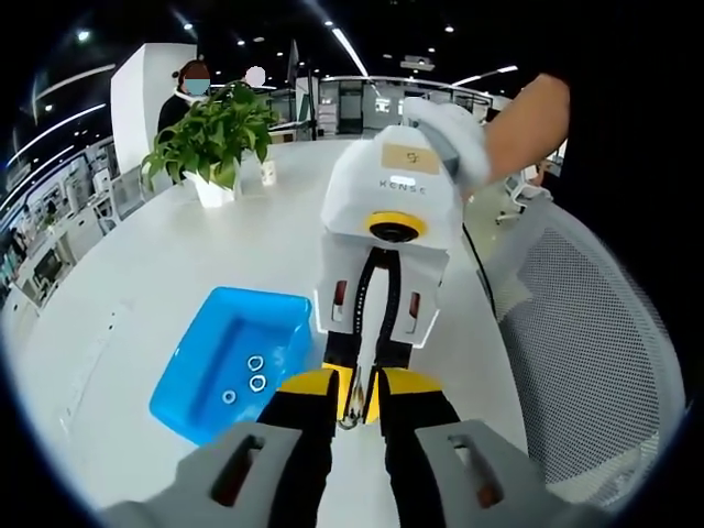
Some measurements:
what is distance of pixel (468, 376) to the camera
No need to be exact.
~204 millimetres
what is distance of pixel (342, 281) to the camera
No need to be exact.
~151 millimetres
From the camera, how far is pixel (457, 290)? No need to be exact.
~307 millimetres
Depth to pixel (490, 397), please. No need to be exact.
~181 millimetres
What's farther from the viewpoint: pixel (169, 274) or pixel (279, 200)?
pixel (279, 200)
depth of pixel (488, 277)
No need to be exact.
~336 millimetres
